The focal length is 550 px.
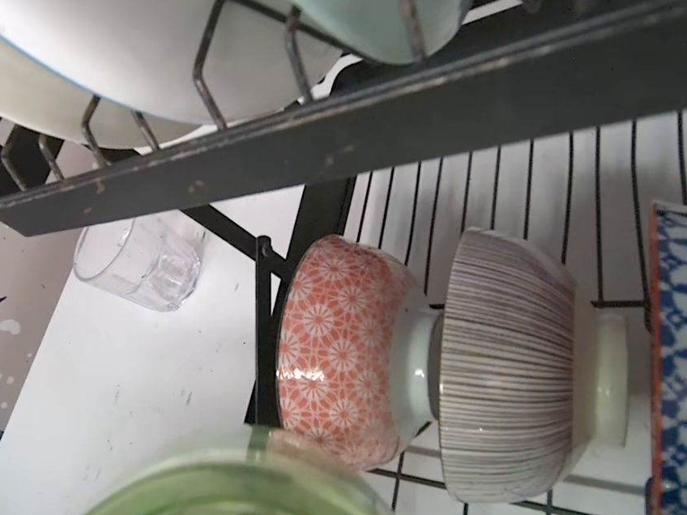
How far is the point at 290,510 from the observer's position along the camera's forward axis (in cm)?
6.9

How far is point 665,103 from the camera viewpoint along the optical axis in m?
0.082

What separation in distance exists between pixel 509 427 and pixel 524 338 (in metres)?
0.030

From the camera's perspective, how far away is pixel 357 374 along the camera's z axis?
9.58 inches

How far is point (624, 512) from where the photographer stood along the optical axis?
9.96 inches

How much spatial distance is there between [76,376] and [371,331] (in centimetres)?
41.3

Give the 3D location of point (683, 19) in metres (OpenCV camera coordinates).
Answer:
(0.038, -0.026, 0.071)

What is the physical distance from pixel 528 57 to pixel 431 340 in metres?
0.186

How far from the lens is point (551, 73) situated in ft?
0.263

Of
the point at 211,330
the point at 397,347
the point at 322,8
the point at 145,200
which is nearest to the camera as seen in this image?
the point at 322,8

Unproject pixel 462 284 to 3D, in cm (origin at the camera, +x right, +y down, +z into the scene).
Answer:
(4.3, 0.9, 22.1)

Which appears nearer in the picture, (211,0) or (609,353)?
(211,0)

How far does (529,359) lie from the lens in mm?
211

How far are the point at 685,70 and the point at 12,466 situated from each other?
2.083 feet

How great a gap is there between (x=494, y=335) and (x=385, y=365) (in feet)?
0.178

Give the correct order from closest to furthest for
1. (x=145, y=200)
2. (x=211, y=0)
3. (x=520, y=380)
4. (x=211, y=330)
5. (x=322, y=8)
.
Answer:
1. (x=322, y=8)
2. (x=211, y=0)
3. (x=145, y=200)
4. (x=520, y=380)
5. (x=211, y=330)

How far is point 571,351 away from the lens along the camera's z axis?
0.716 feet

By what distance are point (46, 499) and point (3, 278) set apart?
28.5 cm

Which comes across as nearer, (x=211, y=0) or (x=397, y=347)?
(x=211, y=0)

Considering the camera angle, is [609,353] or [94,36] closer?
[94,36]

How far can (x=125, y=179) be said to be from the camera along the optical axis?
0.419ft

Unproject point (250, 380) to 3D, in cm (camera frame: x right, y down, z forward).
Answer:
(-7.3, 8.7, 41.0)

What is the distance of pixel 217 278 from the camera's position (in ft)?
1.572
